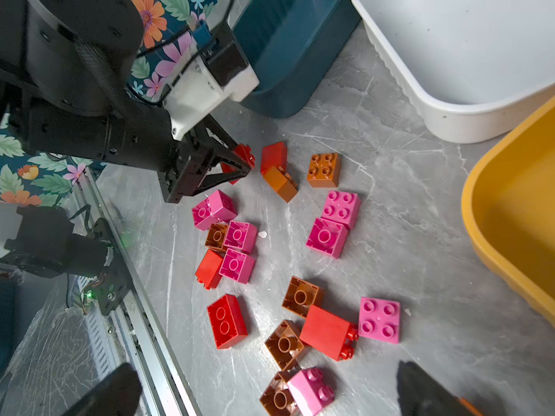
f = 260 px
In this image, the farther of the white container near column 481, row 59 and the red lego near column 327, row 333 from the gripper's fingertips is the white container.
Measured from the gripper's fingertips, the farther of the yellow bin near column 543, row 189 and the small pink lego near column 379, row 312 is the yellow bin.
